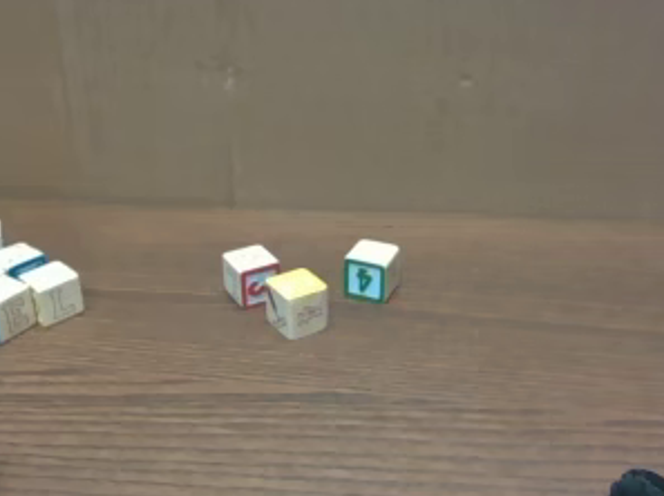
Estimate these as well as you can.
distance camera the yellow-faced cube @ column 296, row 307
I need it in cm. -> 44.7 cm.
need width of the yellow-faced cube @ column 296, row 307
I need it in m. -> 0.038 m.
